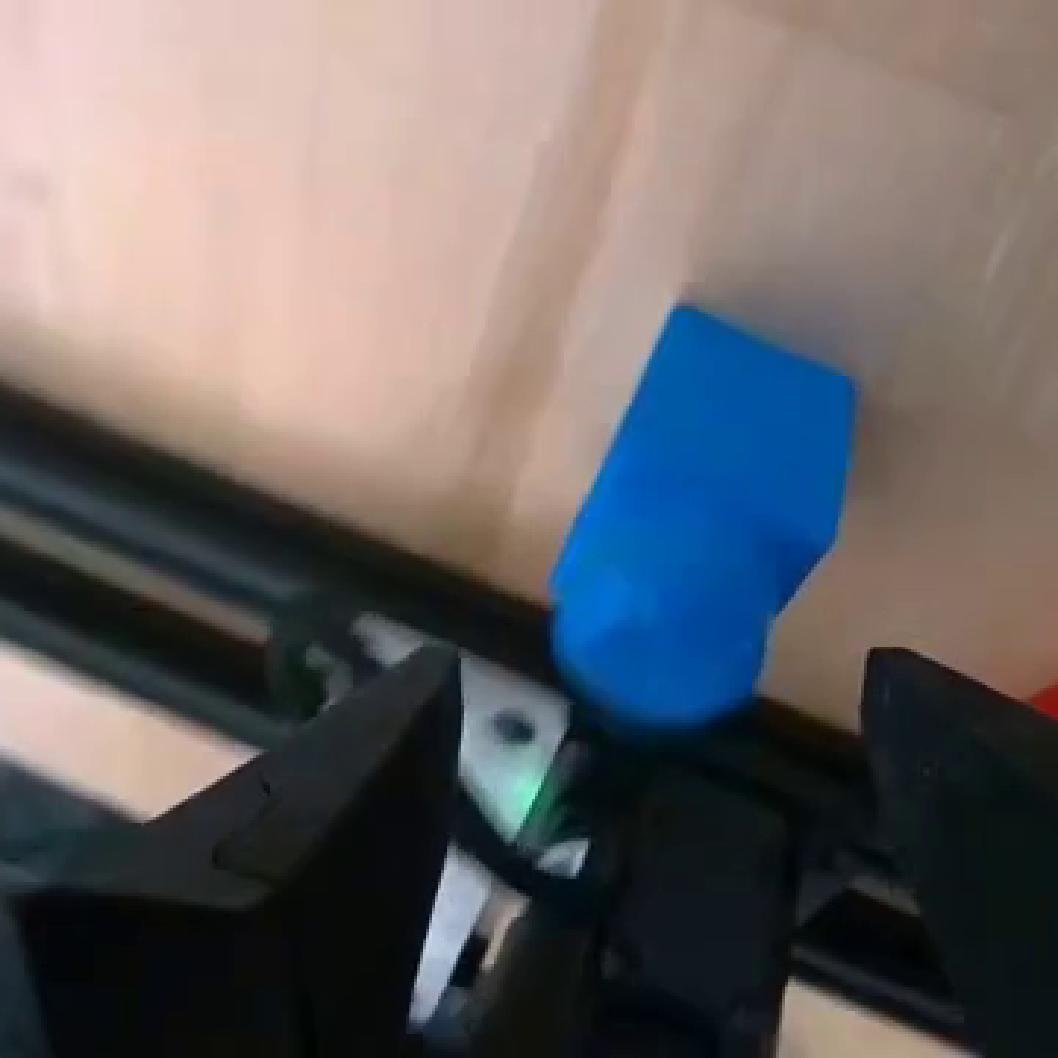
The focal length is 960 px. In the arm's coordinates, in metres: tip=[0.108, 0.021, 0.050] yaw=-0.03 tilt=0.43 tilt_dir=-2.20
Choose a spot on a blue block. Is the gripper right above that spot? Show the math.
Blue block: at (703, 527)
Where the gripper would land: (731, 417)
Error right in the image ≈ 0.002 m
Error up in the image ≈ 0.015 m (measured in the arm's xy plane; from this camera angle, the point appears below the landing spot)
Image right, in the arm's axes = (cos(yaw), sin(yaw)) = (cos(-0.03), sin(-0.03)) = (1.000, -0.030)
Image up, in the arm's axes = (-sin(yaw), cos(yaw)) = (0.030, 1.000)
Move = error right * image right + error up * image up = 0.002 * (1.000, -0.030) + 0.015 * (0.030, 1.000) = (0.002, 0.015) m
New position = tip + move = (0.108, 0.021) + (0.002, 0.015) = (0.110, 0.036) m
Length of the move = sqrt(0.002^2 + 0.015^2) = 0.015 m
Lined up (within 0.02 m)? 0.015 < 0.02, so yes
